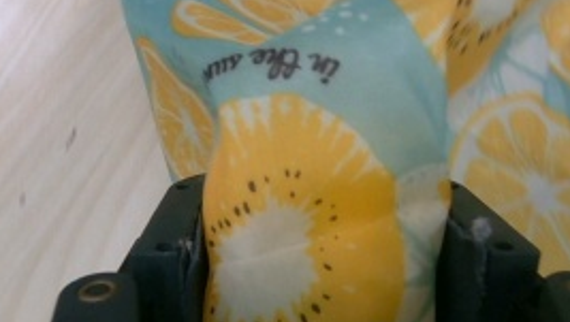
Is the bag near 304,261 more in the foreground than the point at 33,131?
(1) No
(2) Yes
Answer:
2
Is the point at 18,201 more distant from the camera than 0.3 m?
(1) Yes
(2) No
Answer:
2
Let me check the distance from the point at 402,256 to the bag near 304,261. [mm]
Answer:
16 mm.
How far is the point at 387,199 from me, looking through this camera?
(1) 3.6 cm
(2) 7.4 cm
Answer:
2
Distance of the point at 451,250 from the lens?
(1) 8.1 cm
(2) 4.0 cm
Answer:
1
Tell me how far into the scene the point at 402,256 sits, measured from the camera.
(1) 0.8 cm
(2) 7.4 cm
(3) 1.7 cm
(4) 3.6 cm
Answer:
2
